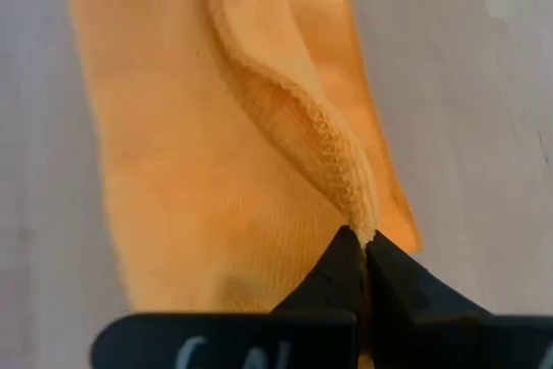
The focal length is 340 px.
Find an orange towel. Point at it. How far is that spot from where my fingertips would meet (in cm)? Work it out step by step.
Where the fingertips would meet: at (358, 242), depth ~ 10.9 cm
Orange towel: at (246, 162), depth ~ 16.6 cm
Ahead = object depth - fingertip depth = 16.6 - 10.9 = 5.7 cm
Right of the fingertips ~ -5.0 cm
Down from the fingertips ~ -3.0 cm
Distance = sqrt(ahead**2 + right**2 + down**2) = sqrt(5.7**2 + (-5.0)**2 + (-3.0)**2) = 8.2 cm
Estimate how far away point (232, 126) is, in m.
0.171
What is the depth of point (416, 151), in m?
0.206
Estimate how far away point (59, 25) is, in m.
0.179
